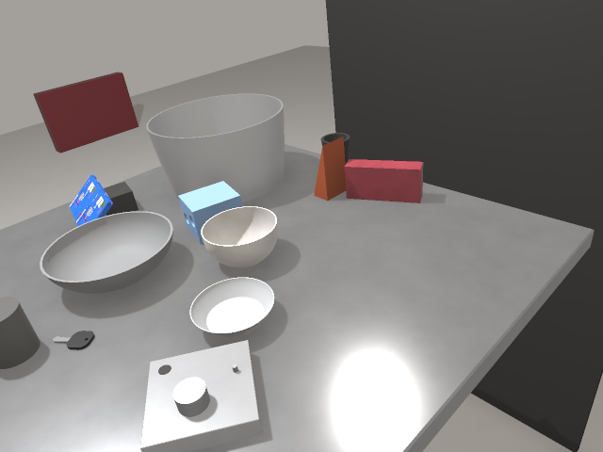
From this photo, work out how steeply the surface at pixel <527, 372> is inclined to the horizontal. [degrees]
about 90 degrees
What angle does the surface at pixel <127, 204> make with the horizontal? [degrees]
about 90 degrees
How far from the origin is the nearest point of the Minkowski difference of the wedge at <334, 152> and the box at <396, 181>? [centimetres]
about 0.7 centimeters
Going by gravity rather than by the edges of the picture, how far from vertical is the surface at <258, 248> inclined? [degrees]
about 7 degrees
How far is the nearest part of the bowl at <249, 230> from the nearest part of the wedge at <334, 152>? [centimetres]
about 13.5 centimeters
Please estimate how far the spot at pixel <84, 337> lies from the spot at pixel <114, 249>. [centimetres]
about 18.2 centimeters
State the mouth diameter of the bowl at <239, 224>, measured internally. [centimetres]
about 9.8 centimeters
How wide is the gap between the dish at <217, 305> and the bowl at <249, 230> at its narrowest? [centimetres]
about 3.2 centimeters
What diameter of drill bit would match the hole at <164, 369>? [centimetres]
about 1.3 centimeters
